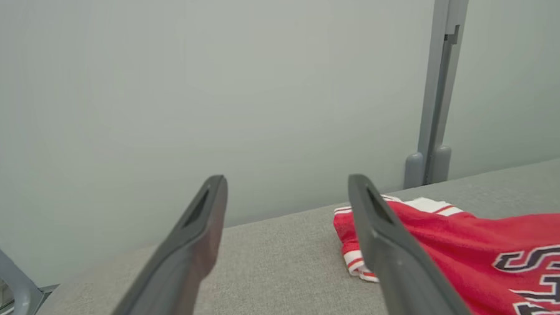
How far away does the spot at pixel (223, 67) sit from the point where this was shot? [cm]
50.3 cm
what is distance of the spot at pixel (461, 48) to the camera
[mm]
560 mm
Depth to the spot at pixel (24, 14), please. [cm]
41.5 cm
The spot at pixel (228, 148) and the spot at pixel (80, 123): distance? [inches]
9.6 in
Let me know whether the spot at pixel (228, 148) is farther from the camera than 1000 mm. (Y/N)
N
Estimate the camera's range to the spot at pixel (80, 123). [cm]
50.9 cm
